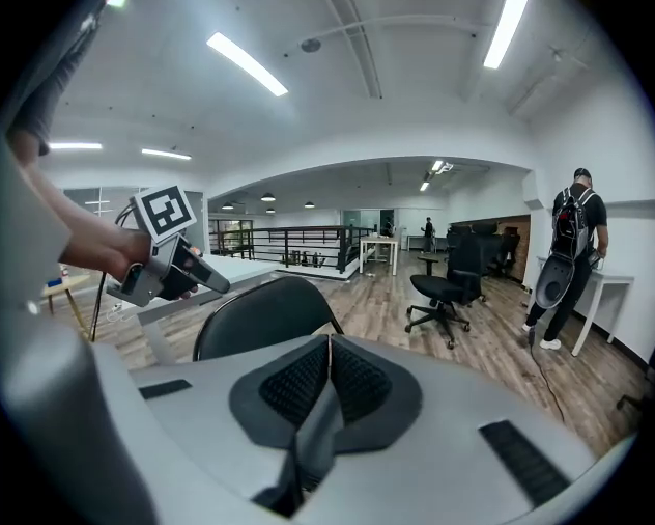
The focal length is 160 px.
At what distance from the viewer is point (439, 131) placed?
1810 mm

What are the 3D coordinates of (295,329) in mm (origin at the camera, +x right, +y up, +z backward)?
(-84, -179, -395)

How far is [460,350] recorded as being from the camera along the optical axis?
0.980 meters

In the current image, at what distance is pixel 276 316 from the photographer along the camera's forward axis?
361mm

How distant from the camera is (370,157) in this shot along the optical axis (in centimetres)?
240.8

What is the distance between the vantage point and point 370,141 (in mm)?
2333

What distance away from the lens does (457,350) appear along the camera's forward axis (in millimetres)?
988

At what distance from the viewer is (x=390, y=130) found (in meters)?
2.140

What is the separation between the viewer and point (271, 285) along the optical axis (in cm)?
38.0

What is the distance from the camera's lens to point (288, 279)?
1.438ft
